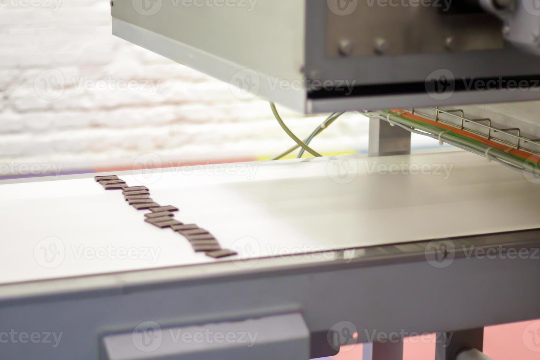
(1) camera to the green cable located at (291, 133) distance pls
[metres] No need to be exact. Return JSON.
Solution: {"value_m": 2.6}
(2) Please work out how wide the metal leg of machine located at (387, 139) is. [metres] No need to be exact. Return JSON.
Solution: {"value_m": 0.1}
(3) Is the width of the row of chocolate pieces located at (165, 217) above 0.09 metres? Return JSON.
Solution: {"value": false}
